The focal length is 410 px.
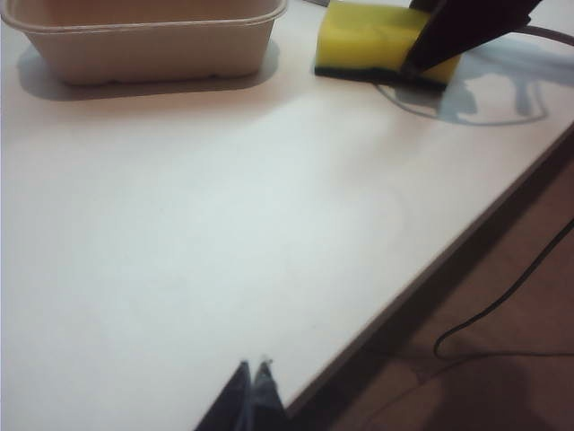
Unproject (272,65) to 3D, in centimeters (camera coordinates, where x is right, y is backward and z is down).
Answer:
(-1.8, -32.4, -12.0)

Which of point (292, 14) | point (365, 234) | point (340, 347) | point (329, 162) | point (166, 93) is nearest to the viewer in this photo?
point (340, 347)

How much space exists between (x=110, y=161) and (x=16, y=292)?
90mm

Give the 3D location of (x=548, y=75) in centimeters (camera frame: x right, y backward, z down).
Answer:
(21.0, -33.9, -11.7)

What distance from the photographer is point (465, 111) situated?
297mm

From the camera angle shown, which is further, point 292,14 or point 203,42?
point 292,14

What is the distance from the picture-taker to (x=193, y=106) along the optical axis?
11.12 inches

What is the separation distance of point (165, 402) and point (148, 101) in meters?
0.20

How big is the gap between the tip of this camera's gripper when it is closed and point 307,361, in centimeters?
8.0

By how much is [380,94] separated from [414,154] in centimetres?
7.0

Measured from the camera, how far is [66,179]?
0.757ft

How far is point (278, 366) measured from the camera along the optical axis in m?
0.17

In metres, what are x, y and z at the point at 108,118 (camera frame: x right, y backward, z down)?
(-0.122, -0.268, -0.064)

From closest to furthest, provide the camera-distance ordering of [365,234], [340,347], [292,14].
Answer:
[340,347] → [365,234] → [292,14]

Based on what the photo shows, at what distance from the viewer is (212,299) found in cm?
18.6

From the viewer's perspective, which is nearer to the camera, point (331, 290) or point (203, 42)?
point (331, 290)

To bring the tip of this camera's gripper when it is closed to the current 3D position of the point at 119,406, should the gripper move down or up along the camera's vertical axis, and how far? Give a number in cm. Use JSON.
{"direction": "down", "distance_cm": 3.4}

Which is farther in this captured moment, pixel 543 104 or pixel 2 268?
pixel 543 104

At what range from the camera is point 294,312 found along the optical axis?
184 millimetres

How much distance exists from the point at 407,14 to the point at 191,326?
0.29m

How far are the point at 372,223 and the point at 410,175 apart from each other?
0.160 feet

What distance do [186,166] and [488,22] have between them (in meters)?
0.21

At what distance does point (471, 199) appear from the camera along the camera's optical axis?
9.35 inches

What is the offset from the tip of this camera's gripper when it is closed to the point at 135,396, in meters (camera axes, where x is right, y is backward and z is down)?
(-0.052, -0.063, 0.031)

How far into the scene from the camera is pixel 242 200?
228mm

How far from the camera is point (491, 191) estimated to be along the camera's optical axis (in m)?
0.24

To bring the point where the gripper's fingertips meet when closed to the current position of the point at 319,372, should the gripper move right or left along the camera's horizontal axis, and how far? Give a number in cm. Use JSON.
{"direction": "right", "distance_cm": 1.9}
